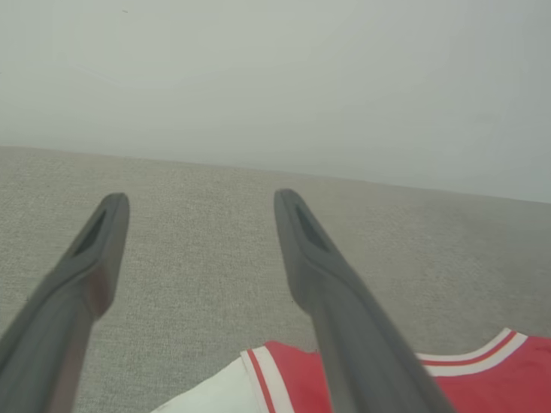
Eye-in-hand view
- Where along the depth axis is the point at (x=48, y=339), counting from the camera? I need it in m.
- Roughly 0.060 meters from the viewpoint.
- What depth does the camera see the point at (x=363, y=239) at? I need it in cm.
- Maybe 40.5 centimeters.
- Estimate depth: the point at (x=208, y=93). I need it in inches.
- The point at (x=208, y=93) sits about 23.8 inches away.
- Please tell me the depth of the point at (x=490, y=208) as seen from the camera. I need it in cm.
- The point at (x=490, y=208) sits about 54.6 centimeters away.
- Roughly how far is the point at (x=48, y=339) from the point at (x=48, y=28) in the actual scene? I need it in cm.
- roughly 61.7 centimeters
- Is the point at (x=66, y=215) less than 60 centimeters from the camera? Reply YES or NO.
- YES
